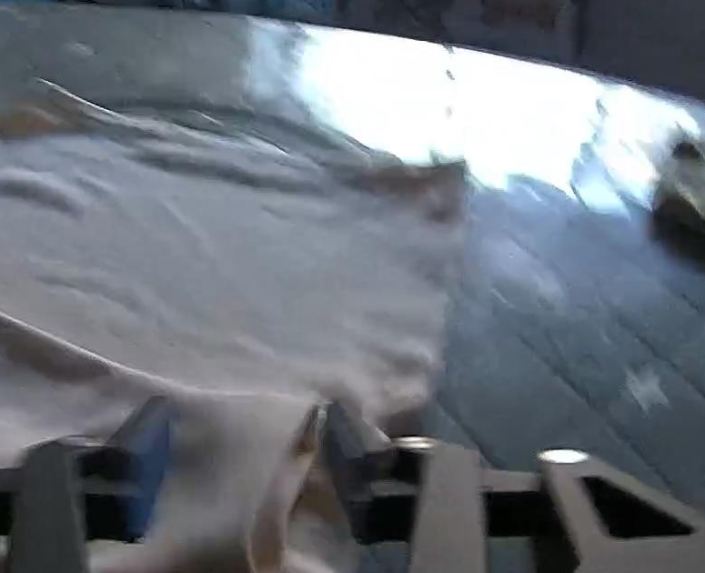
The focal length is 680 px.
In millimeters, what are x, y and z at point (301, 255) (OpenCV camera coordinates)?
(-24, -15, 319)

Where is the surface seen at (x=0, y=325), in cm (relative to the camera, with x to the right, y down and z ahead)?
(-13.4, 1.6, 23.4)

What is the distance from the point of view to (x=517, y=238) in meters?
0.355

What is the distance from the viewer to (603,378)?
27.8 centimetres

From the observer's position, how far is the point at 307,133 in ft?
1.388

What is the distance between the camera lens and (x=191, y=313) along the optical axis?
27.8 cm

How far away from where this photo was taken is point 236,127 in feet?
1.366

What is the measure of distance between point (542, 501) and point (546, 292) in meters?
0.249

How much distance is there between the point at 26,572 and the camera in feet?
0.189

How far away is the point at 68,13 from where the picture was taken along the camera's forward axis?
57.9 cm

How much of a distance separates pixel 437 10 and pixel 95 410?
1659 millimetres

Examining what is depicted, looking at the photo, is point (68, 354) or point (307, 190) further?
point (307, 190)

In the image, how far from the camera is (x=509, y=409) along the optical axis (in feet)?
0.849

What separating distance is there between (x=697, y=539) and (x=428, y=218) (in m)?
0.288

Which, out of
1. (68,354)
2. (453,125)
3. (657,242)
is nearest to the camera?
(68,354)

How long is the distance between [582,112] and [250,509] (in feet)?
1.468

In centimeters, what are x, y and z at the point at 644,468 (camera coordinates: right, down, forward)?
(11.6, 7.2, 24.1)

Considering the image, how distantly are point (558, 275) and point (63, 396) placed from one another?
23.9cm

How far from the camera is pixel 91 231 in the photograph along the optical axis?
313mm

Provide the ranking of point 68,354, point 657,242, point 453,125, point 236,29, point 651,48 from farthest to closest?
1. point 651,48
2. point 236,29
3. point 453,125
4. point 657,242
5. point 68,354

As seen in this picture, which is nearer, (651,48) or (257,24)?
(257,24)

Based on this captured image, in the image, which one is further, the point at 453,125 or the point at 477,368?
the point at 453,125

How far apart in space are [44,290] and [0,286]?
2.2 centimetres
